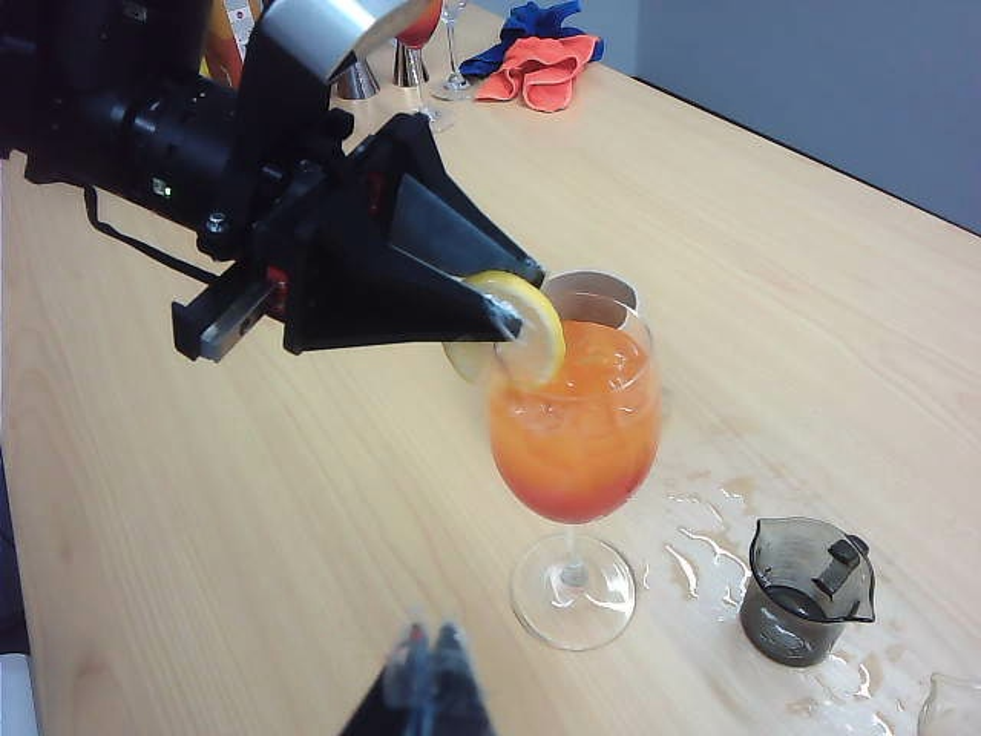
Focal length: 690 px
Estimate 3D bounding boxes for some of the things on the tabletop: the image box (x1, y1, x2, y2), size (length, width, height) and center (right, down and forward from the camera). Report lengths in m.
wine glass: [487, 291, 661, 650]; [0.071, 0.069, 0.194]; [0.041, 0.064, 0.349] m
small dark glass pitcher: [740, 518, 875, 667]; [0.058, 0.055, 0.060]; [0.165, 0.122, 0.371] m

